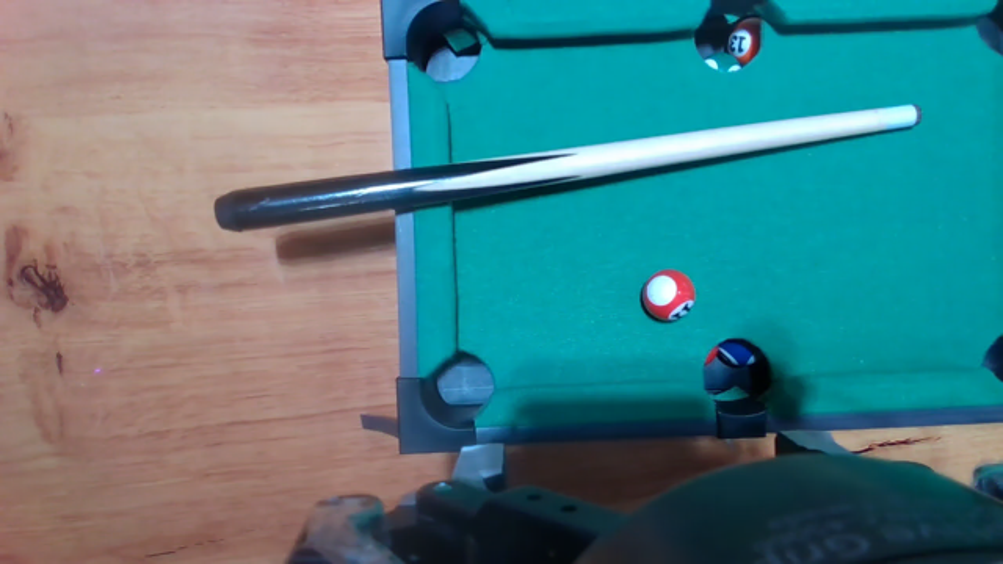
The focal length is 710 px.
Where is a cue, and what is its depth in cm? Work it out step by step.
Position in the image: (270, 206)
Endpoints: (215, 214), (918, 123)
Size in the image = sqrt((918 - 215)^2 + (214 - 123)^2) = 709 px
True size ≈ 34.7 cm
Depth = focal length * true size / size in the image = 710 * 34.7 / 709 = 34.7 cm
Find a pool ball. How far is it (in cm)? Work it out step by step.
Position in the image: (666, 292)
Endpoints: (641, 295), (695, 295)
Size in the image = 695 - 641 = 54 px
True size ≈ 2.6 cm
Depth = focal length * true size / size in the image = 710 * 2.6 / 54 = 34.2 cm
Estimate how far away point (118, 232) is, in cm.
42.3
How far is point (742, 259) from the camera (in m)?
0.368
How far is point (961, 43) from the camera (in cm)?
36.2
